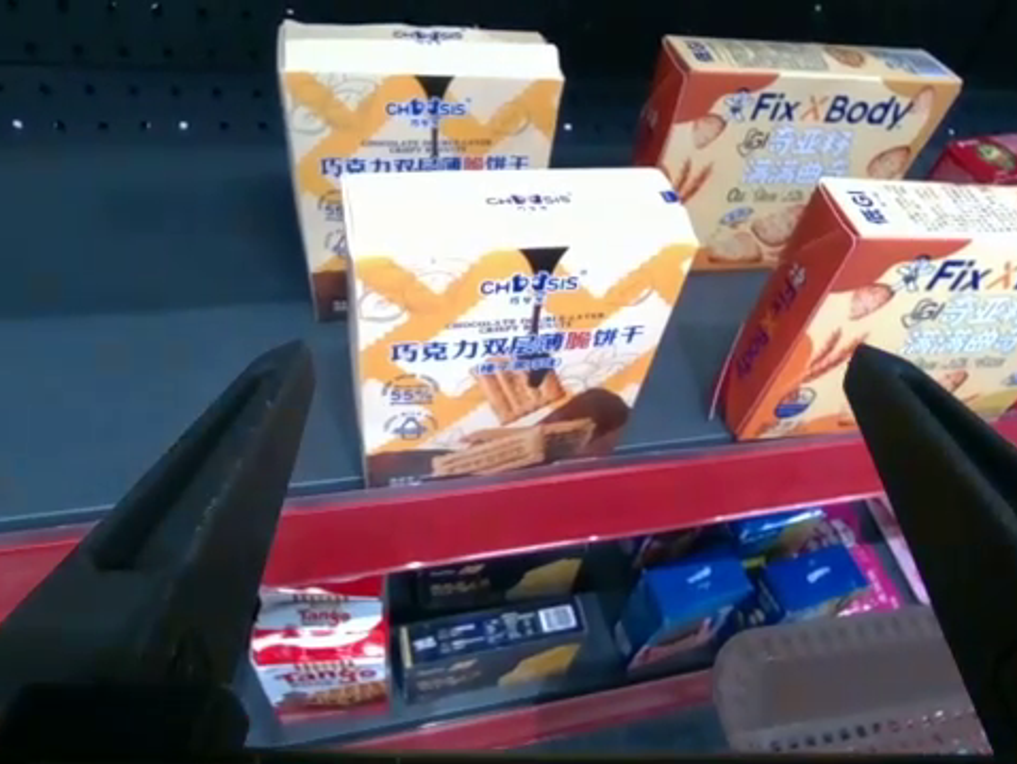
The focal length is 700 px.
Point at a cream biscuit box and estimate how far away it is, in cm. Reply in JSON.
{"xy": [507, 318], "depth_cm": 24.4}
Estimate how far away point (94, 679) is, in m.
0.06
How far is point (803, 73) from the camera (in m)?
0.36
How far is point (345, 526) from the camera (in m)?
0.31
